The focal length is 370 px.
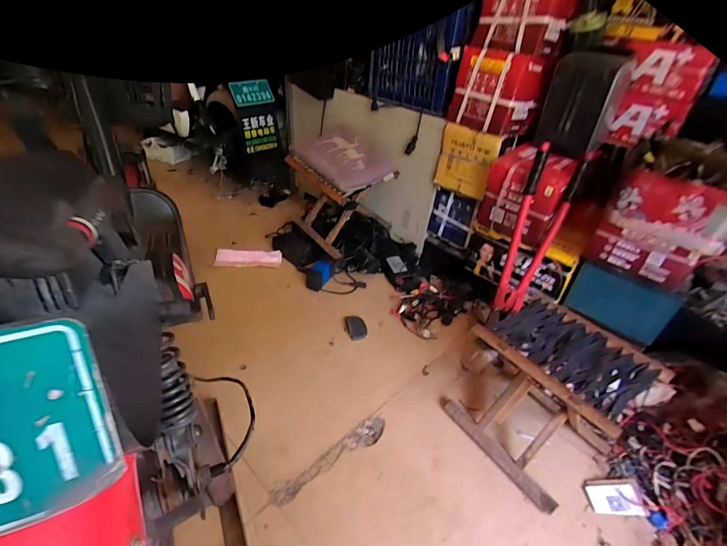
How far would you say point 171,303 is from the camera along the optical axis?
0.55m

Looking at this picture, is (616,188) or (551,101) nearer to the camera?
(616,188)

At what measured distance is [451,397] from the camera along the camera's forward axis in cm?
100.3

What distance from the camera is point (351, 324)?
1167 millimetres

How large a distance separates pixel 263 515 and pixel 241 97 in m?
1.50

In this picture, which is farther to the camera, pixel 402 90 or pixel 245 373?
pixel 402 90

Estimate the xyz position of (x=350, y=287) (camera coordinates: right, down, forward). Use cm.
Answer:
(-4.5, 5.2, 133.9)

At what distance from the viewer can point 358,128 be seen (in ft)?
4.53

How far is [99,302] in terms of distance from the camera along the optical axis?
0.33 meters

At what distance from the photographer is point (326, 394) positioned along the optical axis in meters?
1.03

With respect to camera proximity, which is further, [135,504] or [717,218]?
[717,218]

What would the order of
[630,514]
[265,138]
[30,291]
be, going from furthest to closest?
[265,138]
[630,514]
[30,291]

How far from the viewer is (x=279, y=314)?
47.07 inches

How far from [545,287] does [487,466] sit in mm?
534

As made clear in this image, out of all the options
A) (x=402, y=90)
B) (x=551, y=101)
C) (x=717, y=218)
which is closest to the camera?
(x=717, y=218)

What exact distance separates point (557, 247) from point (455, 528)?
2.447 feet

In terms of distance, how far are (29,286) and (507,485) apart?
927mm

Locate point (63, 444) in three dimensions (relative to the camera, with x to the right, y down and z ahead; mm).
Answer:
(-145, 83, 181)

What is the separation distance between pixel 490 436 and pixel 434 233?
0.72 meters

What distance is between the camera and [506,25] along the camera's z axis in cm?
98.4

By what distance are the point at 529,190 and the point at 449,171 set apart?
0.967 feet

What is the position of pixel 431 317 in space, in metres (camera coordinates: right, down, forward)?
(0.226, 0.148, 1.238)

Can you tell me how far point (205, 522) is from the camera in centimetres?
71.5
